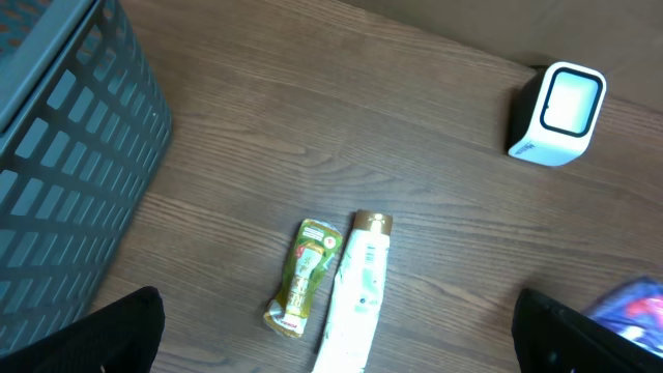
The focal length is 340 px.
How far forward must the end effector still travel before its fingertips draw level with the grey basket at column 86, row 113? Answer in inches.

7

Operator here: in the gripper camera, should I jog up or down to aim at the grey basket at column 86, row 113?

up

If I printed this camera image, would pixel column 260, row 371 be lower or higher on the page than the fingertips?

Lower

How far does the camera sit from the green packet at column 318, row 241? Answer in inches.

16

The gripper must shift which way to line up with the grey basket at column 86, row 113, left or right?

left

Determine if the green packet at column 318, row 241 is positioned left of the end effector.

Yes

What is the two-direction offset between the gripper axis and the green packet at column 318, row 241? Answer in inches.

left by 1, down by 6

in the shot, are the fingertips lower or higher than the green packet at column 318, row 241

Lower

